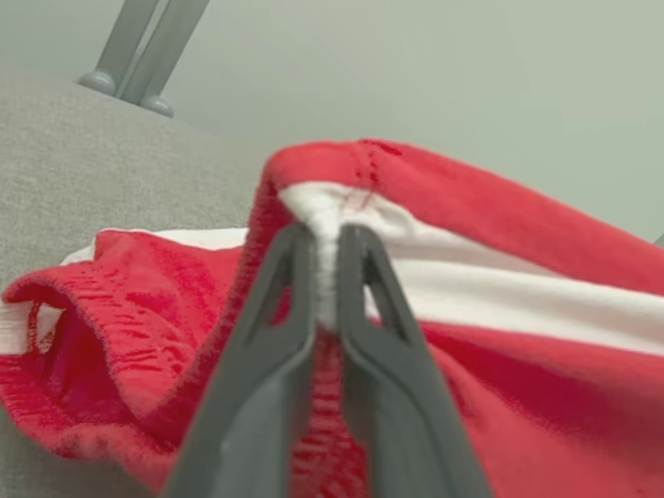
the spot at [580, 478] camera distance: 130 mm
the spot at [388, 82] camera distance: 822 mm
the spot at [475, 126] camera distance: 908 mm
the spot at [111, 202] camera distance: 329 mm
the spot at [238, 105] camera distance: 784 mm
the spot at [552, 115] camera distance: 934 mm
